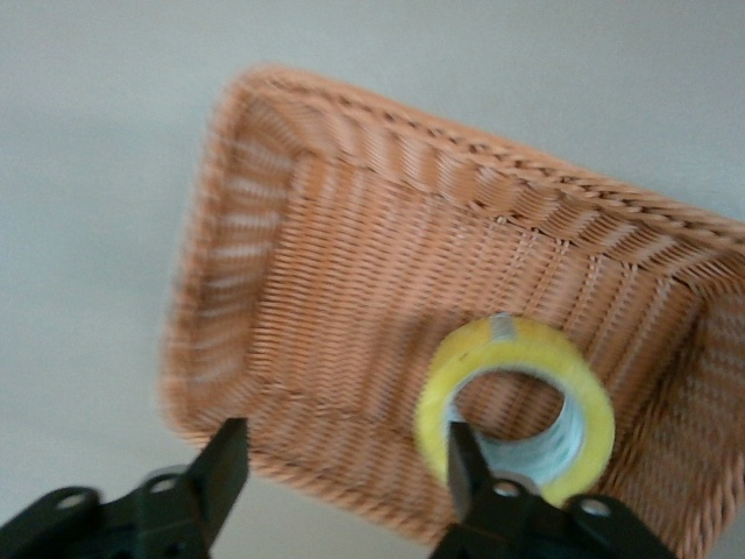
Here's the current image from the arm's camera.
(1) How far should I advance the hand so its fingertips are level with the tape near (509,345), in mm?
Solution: 95 mm
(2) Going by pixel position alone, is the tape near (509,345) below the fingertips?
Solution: no
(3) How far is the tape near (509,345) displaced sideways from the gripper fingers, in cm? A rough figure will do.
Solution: right 9 cm
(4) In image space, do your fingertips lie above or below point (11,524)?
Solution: above
